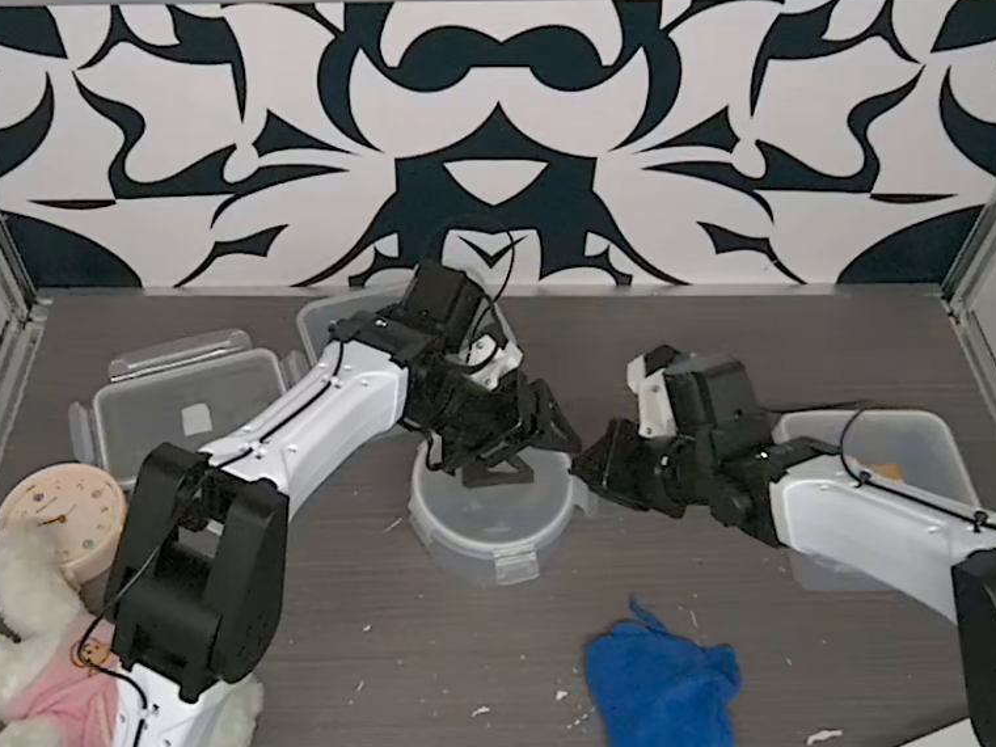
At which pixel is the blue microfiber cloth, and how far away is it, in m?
(667, 696), 0.859 m
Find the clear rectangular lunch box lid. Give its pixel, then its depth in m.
(140, 385), 1.130 m
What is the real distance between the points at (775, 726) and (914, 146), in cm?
66.1
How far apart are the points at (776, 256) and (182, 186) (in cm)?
72.6
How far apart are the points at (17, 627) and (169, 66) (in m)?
0.574
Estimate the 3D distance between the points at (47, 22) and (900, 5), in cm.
85.2
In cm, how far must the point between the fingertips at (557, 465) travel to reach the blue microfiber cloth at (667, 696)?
22.7
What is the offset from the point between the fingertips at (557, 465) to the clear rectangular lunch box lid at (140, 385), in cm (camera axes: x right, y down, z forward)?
-45.4, -7.7, 18.9
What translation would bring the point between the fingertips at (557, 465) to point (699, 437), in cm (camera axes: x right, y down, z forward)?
8.8, -3.5, -18.4
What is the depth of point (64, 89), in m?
1.048
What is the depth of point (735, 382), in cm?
75.7
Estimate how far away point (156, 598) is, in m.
0.587
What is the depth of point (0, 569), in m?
0.892
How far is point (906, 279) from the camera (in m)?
1.269
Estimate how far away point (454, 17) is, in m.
1.000
